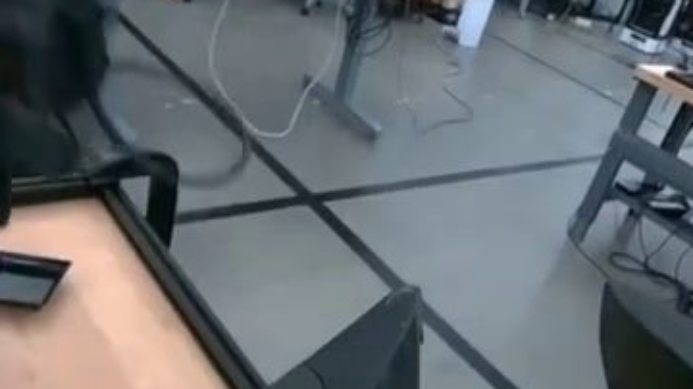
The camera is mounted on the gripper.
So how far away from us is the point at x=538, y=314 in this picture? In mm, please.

2174

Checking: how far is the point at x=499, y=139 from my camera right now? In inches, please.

140.8

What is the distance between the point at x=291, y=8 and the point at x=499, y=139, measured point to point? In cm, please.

210.9

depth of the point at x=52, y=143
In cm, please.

41.5

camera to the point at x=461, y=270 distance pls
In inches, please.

91.4

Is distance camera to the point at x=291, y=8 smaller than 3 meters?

no

